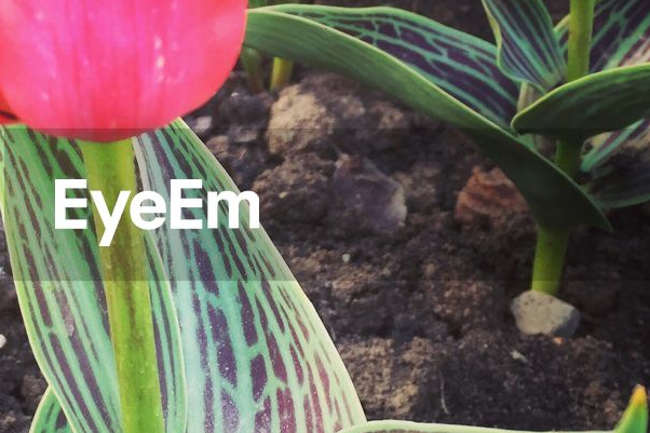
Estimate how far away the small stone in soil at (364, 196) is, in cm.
53.0
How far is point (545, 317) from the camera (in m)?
0.483
